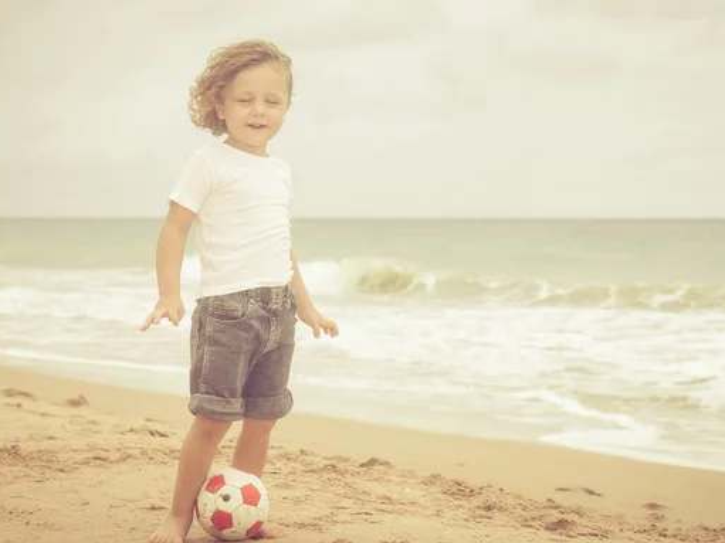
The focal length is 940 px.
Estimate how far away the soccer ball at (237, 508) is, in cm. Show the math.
Edges: (195, 505), (269, 505)
Physical size ≈ 27.0 cm
Size in the image = 269 - 195 = 74 px
Distance = focal length · physical size / size in the image = 940 · 27.0 / 74 = 343.0 cm
